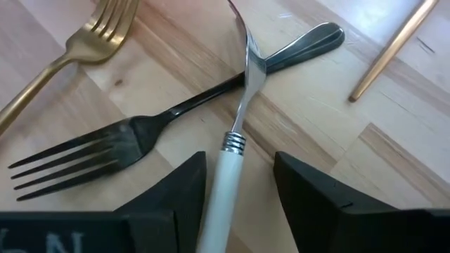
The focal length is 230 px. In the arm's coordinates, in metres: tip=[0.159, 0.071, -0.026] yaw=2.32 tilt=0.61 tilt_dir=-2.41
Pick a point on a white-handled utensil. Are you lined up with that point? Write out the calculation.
White-handled utensil: pixel (226, 176)
Spot straight below the gripper: (245, 164)
Error right in the image ≈ -0.010 m
Error up in the image ≈ -0.006 m
Image right, in the arm's axes = (cos(yaw), sin(yaw)) = (cos(2.32), sin(2.32)) = (-0.681, 0.732)
Image up, in the arm's axes = (-sin(yaw), cos(yaw)) = (-0.732, -0.681)
Move = error right · image right + error up · image up = -0.010 · (-0.681, 0.732) + (-0.006) · (-0.732, -0.681) = (0.011, -0.003) m
New position = tip + move = (0.159, 0.071) + (0.011, -0.003) = (0.170, 0.068) m
Length of the move = √(0.011² + (-0.003)²) = 0.011 m
Lined up (within 0.02 m)? 0.011 < 0.02, so yes
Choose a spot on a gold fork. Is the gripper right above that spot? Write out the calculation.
Gold fork: pixel (91, 39)
Spot straight below the gripper: (245, 164)
Error right in the image ≈ -0.090 m
Error up in the image ≈ 0.072 m
Image right, in the arm's axes = (cos(yaw), sin(yaw)) = (cos(2.32), sin(2.32)) = (-0.681, 0.732)
Image up, in the arm's axes = (-sin(yaw), cos(yaw)) = (-0.732, -0.681)
Move = error right · image right + error up · image up = -0.090 · (-0.681, 0.732) + 0.072 · (-0.732, -0.681) = (0.009, -0.115) m
New position = tip + move = (0.159, 0.071) + (0.009, -0.115) = (0.168, -0.044) m
Length of the move = √(0.009² + (-0.115)²) = 0.115 m
Lined up (within 0.02 m)? 0.115 ≥ 0.02, so no
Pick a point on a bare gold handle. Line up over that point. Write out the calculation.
Bare gold handle: pixel (394, 46)
Spot straight below the gripper: (245, 164)
Error right in the image ≈ 0.083 m
Error up in the image ≈ 0.065 m
Image right, in the arm's axes = (cos(yaw), sin(yaw)) = (cos(2.32), sin(2.32)) = (-0.681, 0.732)
Image up, in the arm's axes = (-sin(yaw), cos(yaw)) = (-0.732, -0.681)
Move = error right · image right + error up · image up = 0.083 · (-0.681, 0.732) + 0.065 · (-0.732, -0.681) = (-0.104, 0.016) m
New position = tip + move = (0.159, 0.071) + (-0.104, 0.016) = (0.055, 0.087) m
Length of the move = √((-0.104)² + 0.016²) = 0.105 m
Lined up before the move (within 0.02 m)? 0.105 ≥ 0.02, so no
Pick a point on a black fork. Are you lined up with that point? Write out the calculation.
Black fork: pixel (105, 151)
Spot straight below the gripper: (245, 164)
Error right in the image ≈ -0.070 m
Error up in the image ≈ 0.005 m
Image right, in the arm's axes = (cos(yaw), sin(yaw)) = (cos(2.32), sin(2.32)) = (-0.681, 0.732)
Image up, in the arm's axes = (-sin(yaw), cos(yaw)) = (-0.732, -0.681)
Move = error right · image right + error up · image up = -0.070 · (-0.681, 0.732) + 0.005 · (-0.732, -0.681) = (0.044, -0.055) m
New position = tip + move = (0.159, 0.071) + (0.044, -0.055) = (0.203, 0.016) m
Length of the move = √(0.044² + (-0.055)²) = 0.070 m
Lined up (within 0.02 m)? 0.070 ≥ 0.02, so no
